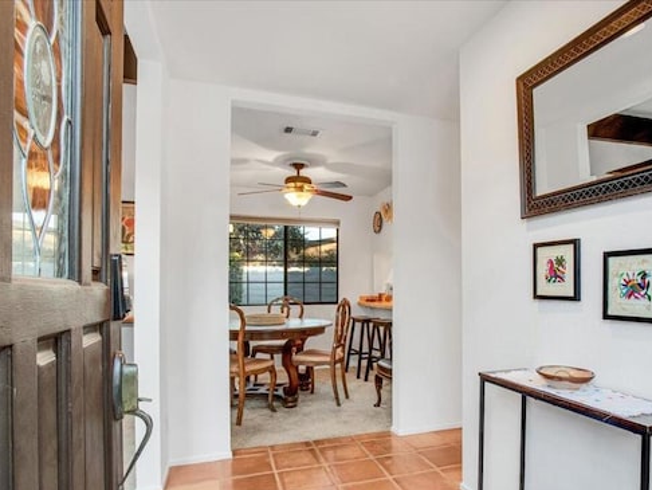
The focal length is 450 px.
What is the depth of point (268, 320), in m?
4.238
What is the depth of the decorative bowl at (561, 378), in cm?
162.1
